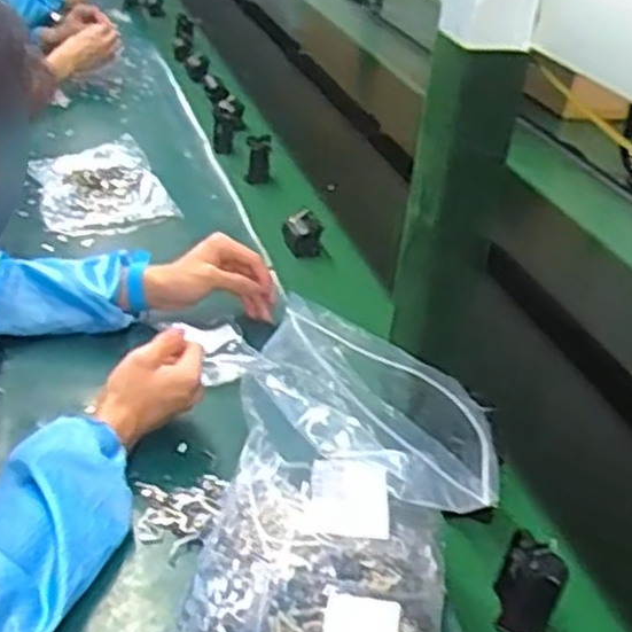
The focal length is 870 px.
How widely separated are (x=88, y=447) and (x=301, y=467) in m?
0.17

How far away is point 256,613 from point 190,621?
5.7 cm

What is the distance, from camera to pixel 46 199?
4.101 feet

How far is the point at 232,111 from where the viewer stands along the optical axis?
1.48m

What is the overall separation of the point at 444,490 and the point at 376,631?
0.345 ft

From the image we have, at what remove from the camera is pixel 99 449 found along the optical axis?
0.69 m

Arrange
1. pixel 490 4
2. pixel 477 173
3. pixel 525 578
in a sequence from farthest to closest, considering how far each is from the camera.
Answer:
pixel 525 578 > pixel 477 173 > pixel 490 4

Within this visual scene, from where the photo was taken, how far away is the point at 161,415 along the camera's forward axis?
770 millimetres

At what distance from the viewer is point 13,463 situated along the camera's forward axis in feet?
2.28

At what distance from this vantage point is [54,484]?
0.67m

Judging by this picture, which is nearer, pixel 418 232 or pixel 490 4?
pixel 490 4

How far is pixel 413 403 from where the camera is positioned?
2.034 ft

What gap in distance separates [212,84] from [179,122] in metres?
0.23

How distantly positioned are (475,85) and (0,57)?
0.33 meters

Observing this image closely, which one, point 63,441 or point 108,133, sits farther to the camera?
point 108,133

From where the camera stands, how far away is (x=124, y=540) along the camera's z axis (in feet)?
2.29

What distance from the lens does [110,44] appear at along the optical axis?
160.9 cm

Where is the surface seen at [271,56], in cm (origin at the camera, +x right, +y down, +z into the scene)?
(-9.2, -52.5, 178.9)

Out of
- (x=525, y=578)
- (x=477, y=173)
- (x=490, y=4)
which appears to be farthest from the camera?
(x=525, y=578)

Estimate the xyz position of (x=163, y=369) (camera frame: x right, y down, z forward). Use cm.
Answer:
(-13.6, 4.8, 77.0)

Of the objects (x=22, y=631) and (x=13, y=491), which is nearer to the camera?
(x=22, y=631)

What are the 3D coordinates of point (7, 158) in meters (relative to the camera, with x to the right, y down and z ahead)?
(-0.243, -0.123, 0.679)

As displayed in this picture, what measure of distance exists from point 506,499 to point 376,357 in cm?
26.0
